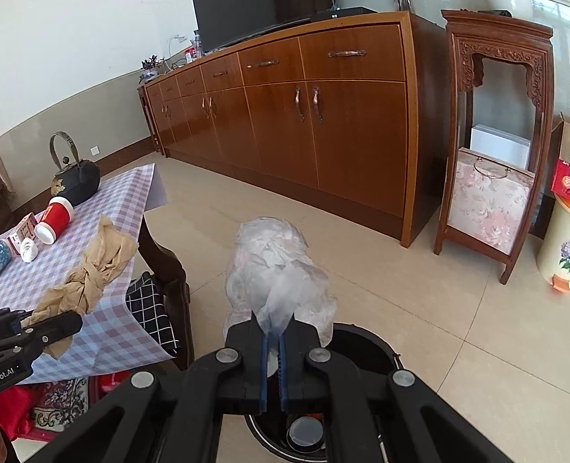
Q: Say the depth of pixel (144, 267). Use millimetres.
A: 1040 mm.
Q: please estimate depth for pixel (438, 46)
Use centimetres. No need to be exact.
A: 66 cm.
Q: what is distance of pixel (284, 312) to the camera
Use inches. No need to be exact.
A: 4 in.
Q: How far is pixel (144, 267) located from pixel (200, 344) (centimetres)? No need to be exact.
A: 52 cm.
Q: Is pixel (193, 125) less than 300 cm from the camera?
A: Yes.
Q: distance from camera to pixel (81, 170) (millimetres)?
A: 492 mm.
